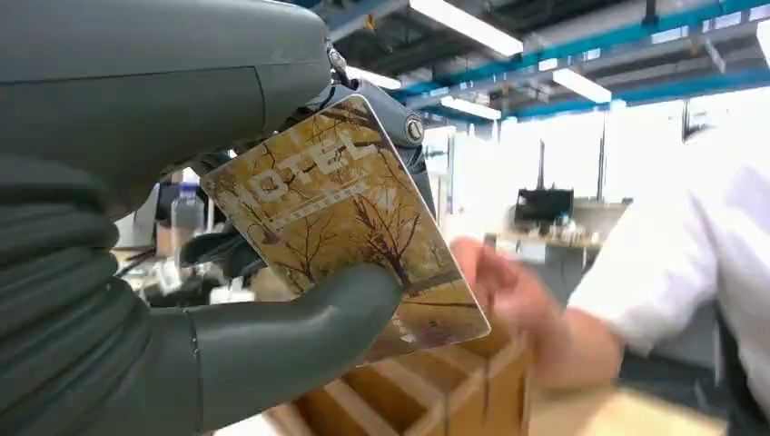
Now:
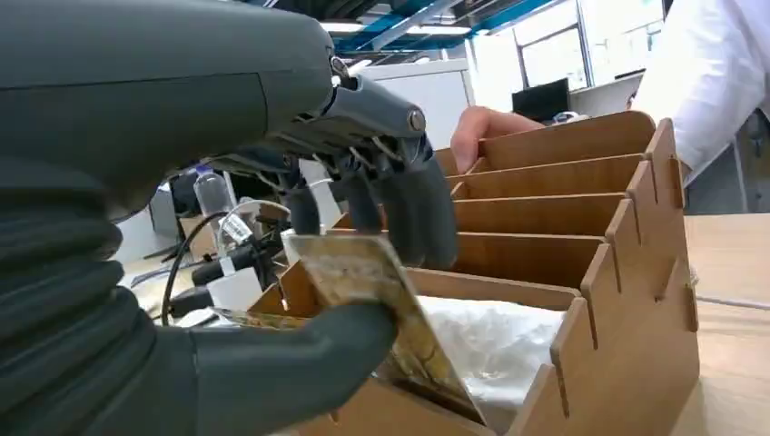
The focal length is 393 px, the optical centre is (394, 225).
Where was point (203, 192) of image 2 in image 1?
[178, 212]
